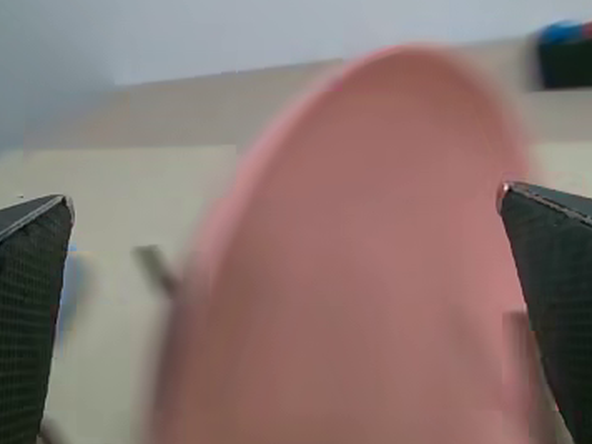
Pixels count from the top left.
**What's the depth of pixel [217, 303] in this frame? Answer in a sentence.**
The distance from the camera to pixel [217, 303] is 91 mm.

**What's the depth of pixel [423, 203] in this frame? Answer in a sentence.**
The distance from the camera to pixel [423, 203] is 130 mm.

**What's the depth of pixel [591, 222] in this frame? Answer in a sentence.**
The distance from the camera to pixel [591, 222] is 82 mm.

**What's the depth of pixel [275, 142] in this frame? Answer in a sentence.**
The distance from the camera to pixel [275, 142] is 101 mm.

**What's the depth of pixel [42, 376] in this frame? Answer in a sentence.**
The distance from the camera to pixel [42, 376] is 87 mm.

